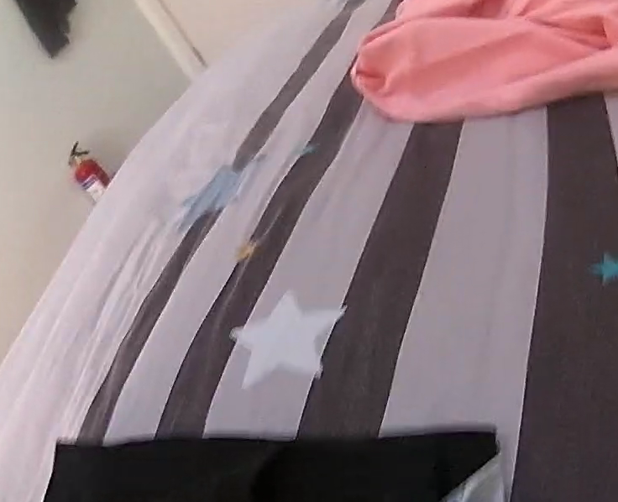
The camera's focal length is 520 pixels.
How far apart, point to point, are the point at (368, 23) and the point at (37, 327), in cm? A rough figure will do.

Estimated: 56 cm.

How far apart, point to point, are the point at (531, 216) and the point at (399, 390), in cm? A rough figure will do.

Estimated: 12 cm.

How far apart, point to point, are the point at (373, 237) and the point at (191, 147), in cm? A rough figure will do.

Estimated: 39 cm.

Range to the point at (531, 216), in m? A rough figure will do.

Around 0.25 m.

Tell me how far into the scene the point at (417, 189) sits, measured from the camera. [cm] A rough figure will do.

The depth is 32 cm.

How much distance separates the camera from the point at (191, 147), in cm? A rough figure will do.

Approximately 63 cm.

